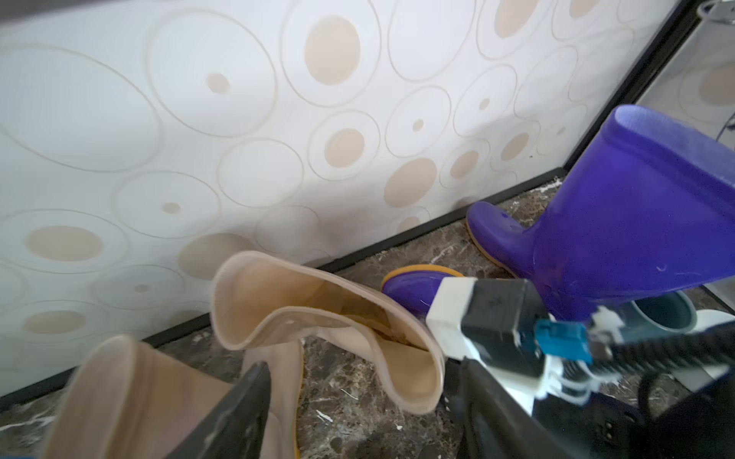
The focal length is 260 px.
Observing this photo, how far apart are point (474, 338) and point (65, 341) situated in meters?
0.585

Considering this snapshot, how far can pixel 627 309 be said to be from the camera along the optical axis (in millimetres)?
353

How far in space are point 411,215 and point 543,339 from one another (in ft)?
1.382

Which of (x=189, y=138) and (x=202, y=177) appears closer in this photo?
(x=189, y=138)

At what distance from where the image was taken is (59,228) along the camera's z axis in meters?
0.273

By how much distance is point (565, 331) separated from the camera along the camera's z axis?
11.0 centimetres

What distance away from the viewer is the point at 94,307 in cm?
36.7

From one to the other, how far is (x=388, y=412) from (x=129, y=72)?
0.447 metres

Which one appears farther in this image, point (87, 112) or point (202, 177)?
point (202, 177)

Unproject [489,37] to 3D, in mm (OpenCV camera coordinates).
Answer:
(151, -216, 310)

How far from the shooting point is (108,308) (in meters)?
0.379

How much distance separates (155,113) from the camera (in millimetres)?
234

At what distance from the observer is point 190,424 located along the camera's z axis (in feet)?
0.608

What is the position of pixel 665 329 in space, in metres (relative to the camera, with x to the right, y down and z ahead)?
(0.383, 0.120, 0.325)

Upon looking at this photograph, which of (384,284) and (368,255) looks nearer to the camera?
(384,284)

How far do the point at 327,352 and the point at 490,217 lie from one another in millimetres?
359

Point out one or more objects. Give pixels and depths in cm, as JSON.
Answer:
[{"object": "upright purple boot", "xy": [621, 223], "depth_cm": 26.0}]

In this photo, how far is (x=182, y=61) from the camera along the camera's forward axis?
0.215 meters
